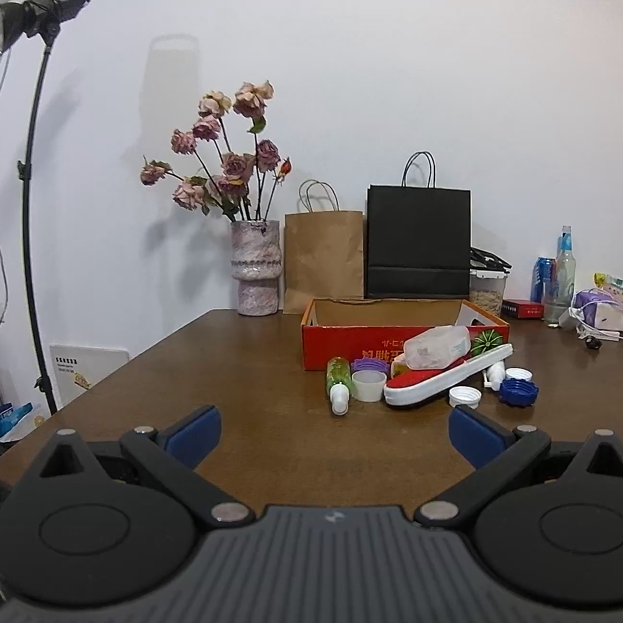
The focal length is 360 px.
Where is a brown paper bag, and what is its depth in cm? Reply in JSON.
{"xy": [323, 243], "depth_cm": 88.6}
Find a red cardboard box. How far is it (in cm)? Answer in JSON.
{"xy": [352, 329], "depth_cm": 51.7}
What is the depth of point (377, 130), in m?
0.861
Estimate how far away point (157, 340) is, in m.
1.038
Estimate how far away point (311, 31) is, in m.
0.791
